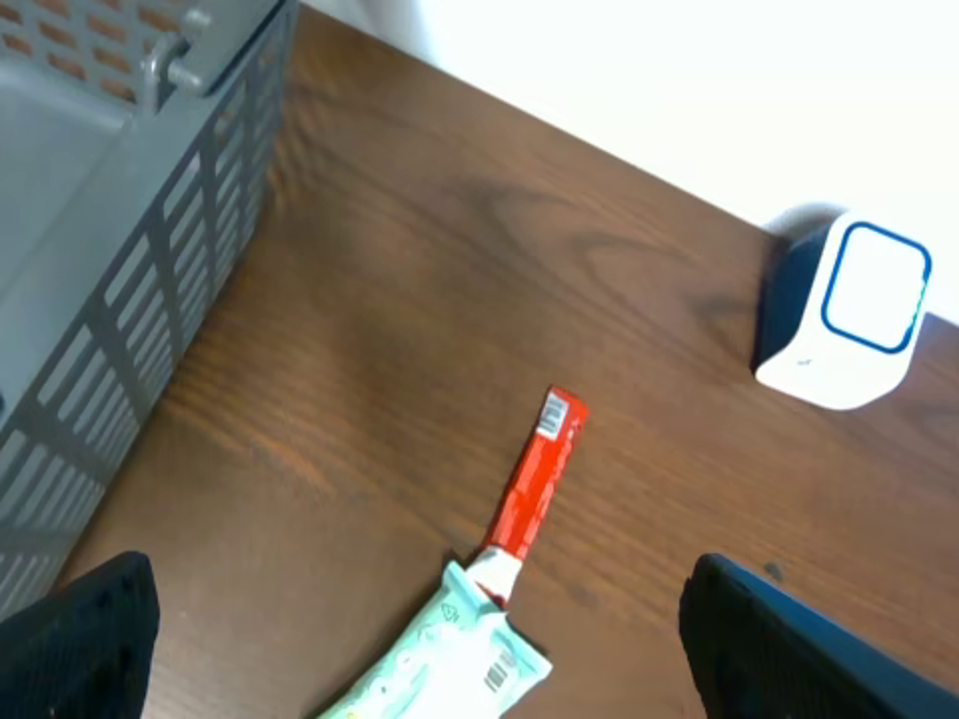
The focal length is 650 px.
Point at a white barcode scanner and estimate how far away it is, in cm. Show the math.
Pixel: (842, 306)
Opposite edges: (811, 402), (872, 221)
Apparent size = sqrt((872 - 811)**2 + (402 - 221)**2) = 191 px
Real size ~ 13.9 cm
Distance from the camera = focal length * real size / apparent size = 650 * 13.9 / 191 = 47.3 cm
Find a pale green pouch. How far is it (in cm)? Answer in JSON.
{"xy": [460, 668], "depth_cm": 36.8}
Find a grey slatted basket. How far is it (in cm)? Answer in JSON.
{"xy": [20, 140], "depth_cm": 42.2}
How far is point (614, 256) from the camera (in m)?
0.52
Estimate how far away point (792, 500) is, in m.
0.47
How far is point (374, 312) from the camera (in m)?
0.46
